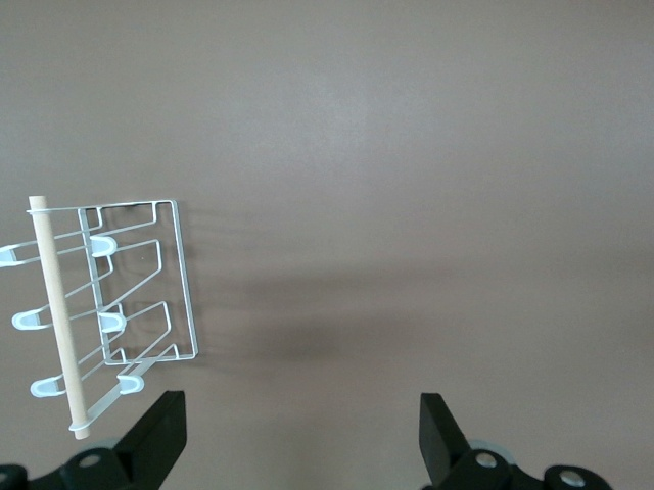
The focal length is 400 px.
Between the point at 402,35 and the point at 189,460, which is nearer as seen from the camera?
the point at 402,35

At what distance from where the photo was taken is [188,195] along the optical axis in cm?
53.9

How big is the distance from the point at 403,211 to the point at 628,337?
1.239 feet

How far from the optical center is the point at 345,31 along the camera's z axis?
502mm

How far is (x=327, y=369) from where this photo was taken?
0.578m

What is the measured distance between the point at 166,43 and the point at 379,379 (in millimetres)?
543

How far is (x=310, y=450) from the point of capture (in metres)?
0.601

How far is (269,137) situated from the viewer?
525mm

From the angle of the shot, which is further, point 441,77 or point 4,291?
point 4,291

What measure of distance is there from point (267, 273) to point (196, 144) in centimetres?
19.8

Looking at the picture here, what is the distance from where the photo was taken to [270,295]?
561 mm

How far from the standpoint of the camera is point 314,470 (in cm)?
60.7

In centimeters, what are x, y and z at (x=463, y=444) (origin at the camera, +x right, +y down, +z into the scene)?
(3.8, 5.6, 11.3)

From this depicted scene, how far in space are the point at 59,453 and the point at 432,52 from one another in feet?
2.612

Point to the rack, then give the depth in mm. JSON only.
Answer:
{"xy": [106, 323], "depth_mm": 407}

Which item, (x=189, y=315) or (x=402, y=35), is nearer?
(x=402, y=35)

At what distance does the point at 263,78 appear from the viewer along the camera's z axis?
512 millimetres

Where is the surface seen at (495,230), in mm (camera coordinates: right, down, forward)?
(226, -26, 542)
